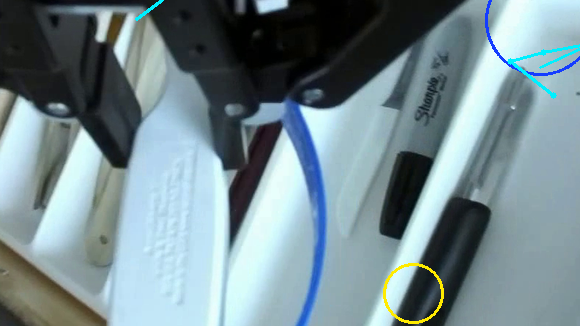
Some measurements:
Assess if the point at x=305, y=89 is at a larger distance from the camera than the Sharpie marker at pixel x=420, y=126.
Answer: No
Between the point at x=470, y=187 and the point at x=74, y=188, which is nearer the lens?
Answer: The point at x=470, y=187
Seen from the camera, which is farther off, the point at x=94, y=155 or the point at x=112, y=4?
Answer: The point at x=94, y=155
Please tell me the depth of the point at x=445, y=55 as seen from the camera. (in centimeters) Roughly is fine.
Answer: 33 centimetres
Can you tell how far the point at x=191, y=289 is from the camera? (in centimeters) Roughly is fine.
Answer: 14 centimetres
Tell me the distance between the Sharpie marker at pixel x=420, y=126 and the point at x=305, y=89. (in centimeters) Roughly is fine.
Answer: 22 centimetres
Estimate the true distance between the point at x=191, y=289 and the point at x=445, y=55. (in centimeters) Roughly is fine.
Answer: 24 centimetres
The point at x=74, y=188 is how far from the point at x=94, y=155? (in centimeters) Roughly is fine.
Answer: 3 centimetres
